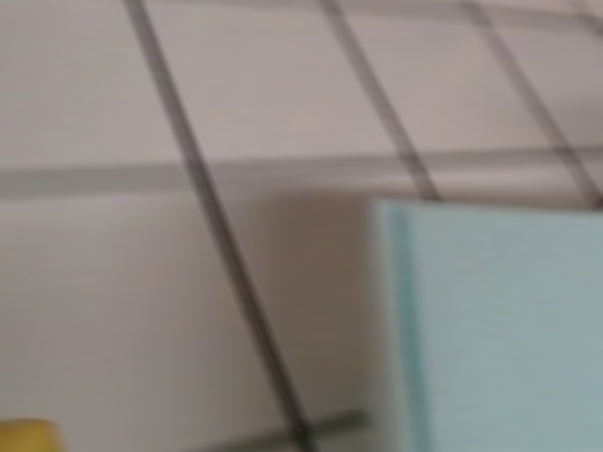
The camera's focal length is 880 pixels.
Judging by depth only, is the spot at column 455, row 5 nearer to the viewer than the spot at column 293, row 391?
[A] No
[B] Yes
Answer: A
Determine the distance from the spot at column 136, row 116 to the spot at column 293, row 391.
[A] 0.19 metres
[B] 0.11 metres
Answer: B
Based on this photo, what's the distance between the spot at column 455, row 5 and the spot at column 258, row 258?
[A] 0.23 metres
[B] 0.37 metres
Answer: A
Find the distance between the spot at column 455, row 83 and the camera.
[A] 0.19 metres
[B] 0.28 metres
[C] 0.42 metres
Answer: C
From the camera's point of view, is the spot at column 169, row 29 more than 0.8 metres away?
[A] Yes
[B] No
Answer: B
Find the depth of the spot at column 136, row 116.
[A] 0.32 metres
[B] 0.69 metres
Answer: A
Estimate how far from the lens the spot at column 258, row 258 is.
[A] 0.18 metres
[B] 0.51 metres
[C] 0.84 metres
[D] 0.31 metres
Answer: D
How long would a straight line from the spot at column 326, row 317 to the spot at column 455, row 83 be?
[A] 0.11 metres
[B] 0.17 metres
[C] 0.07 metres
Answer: B
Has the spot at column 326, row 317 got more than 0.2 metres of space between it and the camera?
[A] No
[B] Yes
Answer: B
